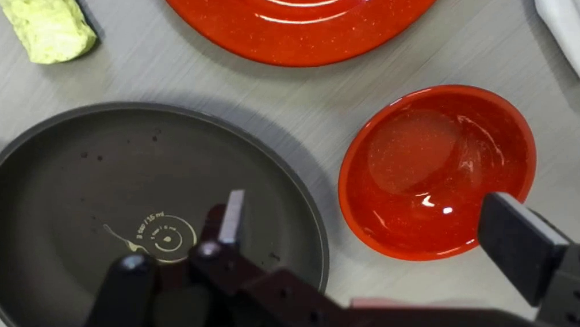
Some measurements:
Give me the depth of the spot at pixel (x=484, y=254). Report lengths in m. Around 0.465 m.
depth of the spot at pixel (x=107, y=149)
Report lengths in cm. Estimated at 38.4 cm.
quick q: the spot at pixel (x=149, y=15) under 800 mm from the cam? yep
